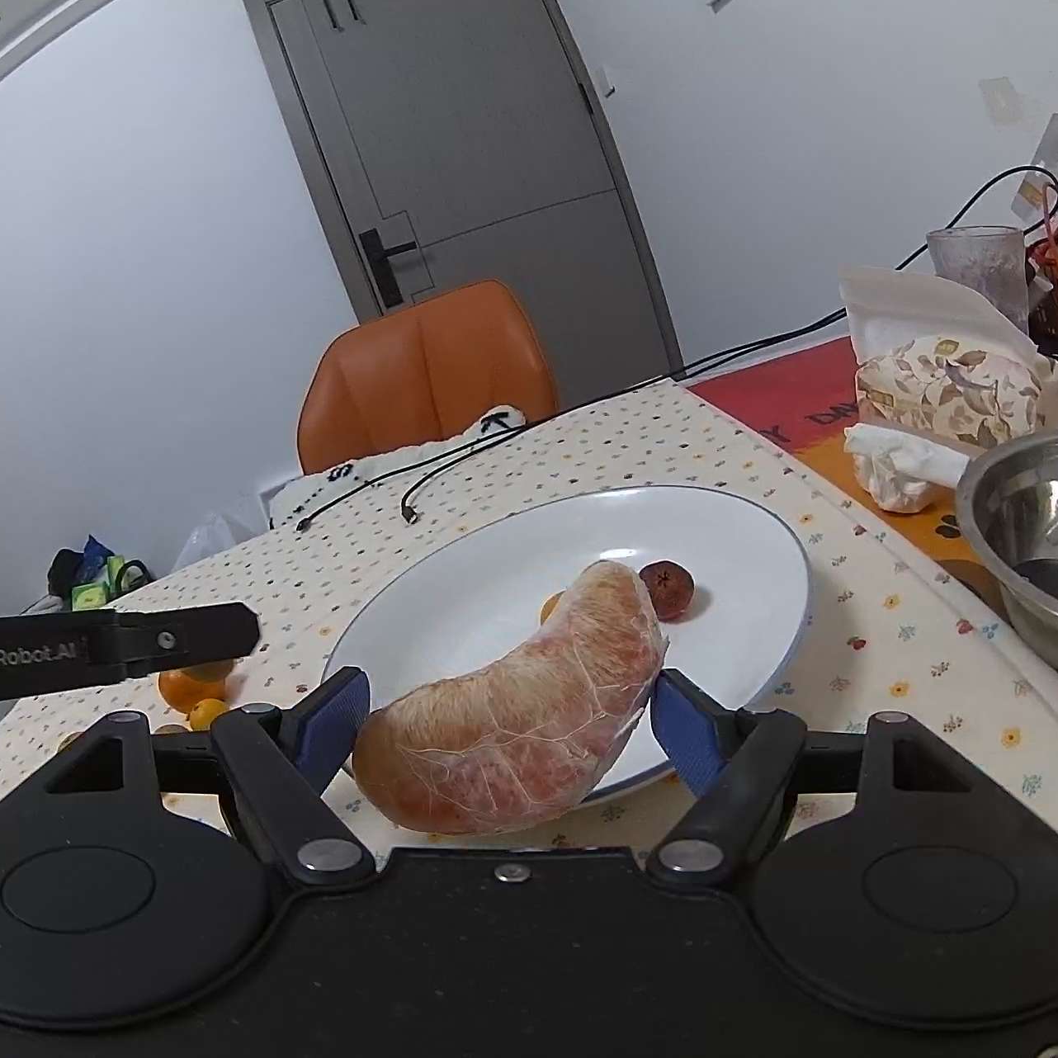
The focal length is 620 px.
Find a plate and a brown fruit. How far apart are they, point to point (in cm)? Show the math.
Plate: at (464, 605), depth ≈ 31.8 cm
Brown fruit: at (670, 586), depth ≈ 26.0 cm
Offset across the image ≈ 9.4 cm
Depth offset = 31.8 - 26.0 = 5.8 cm
Total distance = √(offset across the image² + depth offset²) = √(9.4² + 5.8²) = 11.0 cm
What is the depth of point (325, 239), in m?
1.591
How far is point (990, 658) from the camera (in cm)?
17.2
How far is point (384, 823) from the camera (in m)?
0.219
